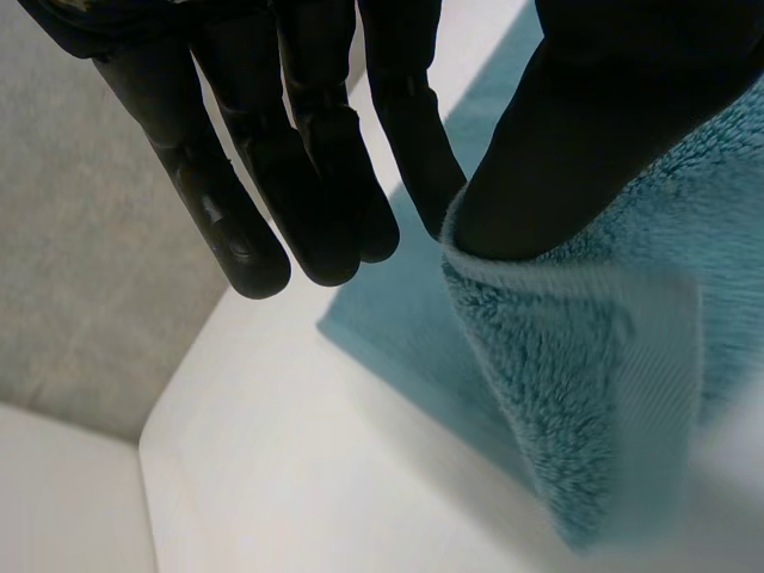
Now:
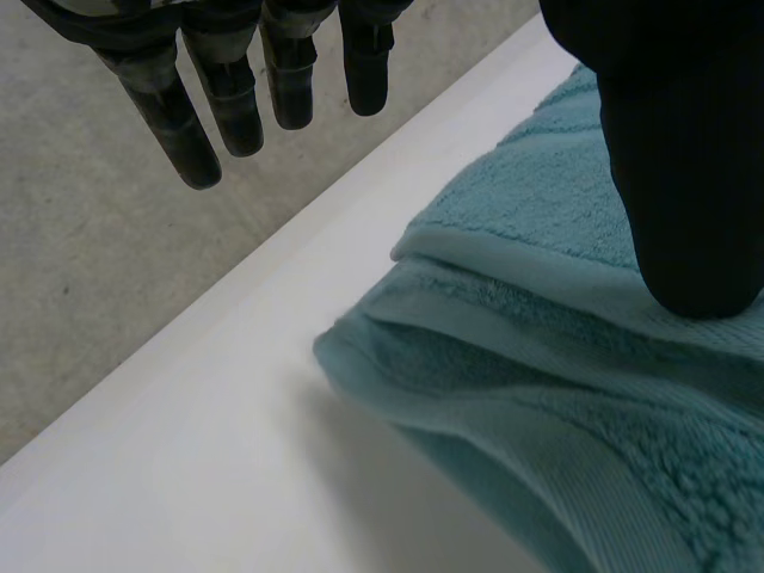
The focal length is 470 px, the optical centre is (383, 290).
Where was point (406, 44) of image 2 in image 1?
out of view
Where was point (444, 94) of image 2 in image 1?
out of view
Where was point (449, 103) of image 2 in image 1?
out of view
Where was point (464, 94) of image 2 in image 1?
out of view
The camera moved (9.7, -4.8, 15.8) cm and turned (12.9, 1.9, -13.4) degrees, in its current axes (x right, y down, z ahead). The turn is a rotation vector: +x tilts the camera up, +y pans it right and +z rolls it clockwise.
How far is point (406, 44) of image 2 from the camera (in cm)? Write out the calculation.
Match in image 1: out of view, so can't triangulate
Depth ≈ 69.6 cm
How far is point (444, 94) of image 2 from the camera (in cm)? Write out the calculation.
Match in image 1: out of view, so can't triangulate
Depth ≈ 72.8 cm
